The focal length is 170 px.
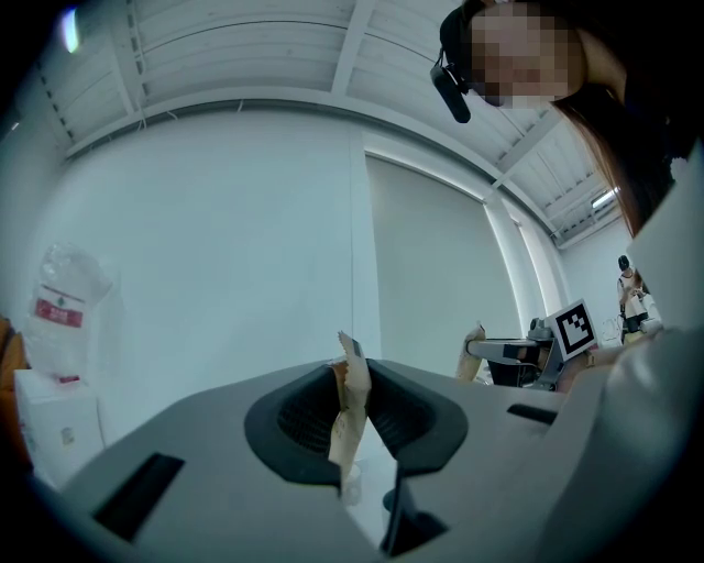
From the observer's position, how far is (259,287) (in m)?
0.487

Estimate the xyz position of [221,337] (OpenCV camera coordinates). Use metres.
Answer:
(-0.393, 0.174, 0.406)

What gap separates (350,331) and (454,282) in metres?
0.864

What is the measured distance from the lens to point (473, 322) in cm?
95.5

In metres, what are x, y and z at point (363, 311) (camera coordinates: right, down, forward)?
(0.035, 0.110, 0.551)

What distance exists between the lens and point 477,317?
0.985 metres

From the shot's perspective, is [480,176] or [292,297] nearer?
[292,297]

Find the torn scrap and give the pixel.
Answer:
[352,368]

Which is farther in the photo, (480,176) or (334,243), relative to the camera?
(480,176)

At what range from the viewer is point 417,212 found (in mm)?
1133

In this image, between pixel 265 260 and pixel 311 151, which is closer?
pixel 265 260

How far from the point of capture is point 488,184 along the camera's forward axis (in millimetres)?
1502

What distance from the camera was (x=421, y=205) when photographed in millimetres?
1187

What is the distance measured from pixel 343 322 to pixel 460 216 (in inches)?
58.83

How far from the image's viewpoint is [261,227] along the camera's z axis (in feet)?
1.823

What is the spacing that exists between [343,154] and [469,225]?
125.8 centimetres

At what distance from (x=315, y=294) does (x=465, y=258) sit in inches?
46.60

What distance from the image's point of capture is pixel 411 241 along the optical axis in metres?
1.011
